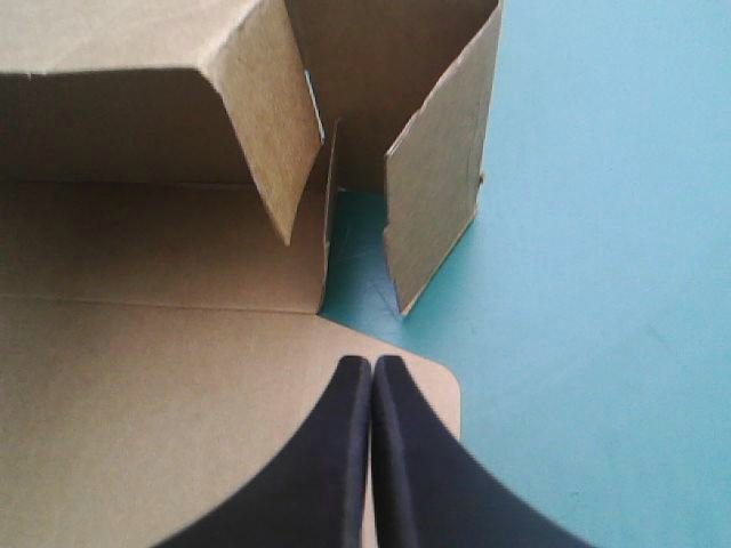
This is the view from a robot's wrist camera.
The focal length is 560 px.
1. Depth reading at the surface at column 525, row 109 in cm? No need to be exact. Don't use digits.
Forty-three centimetres.
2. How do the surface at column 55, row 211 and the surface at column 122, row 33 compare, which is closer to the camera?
The surface at column 122, row 33.
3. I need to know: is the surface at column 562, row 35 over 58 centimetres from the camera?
No.
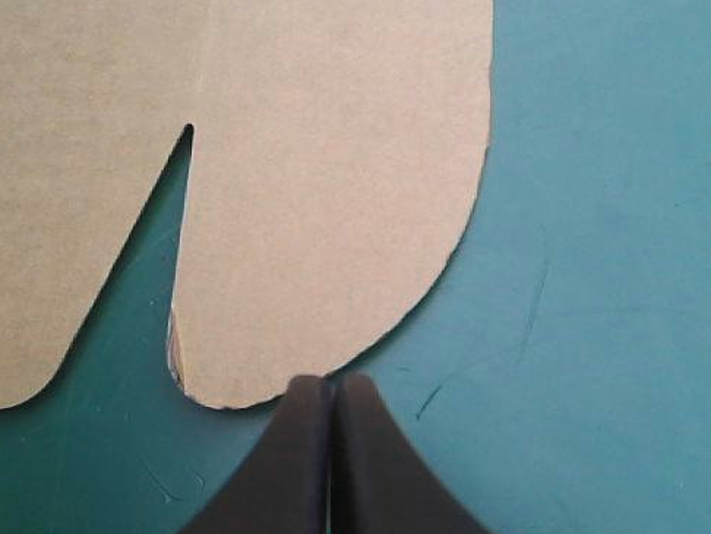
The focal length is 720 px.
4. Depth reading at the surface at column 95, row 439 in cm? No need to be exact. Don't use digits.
Twenty-one centimetres.
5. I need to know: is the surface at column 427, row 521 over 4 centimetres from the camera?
Yes.
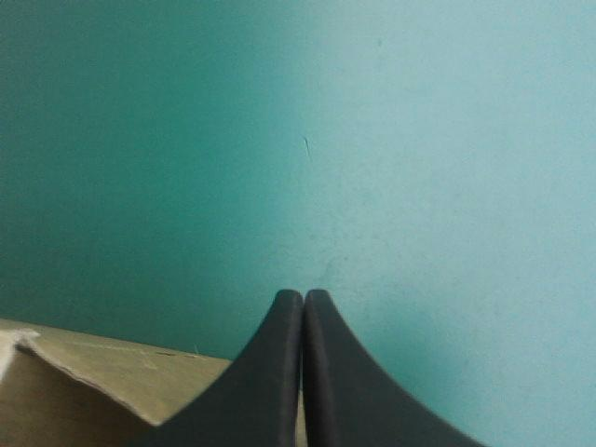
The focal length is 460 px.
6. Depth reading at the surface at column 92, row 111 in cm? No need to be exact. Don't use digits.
Thirty-seven centimetres.
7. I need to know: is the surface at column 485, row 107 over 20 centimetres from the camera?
Yes.
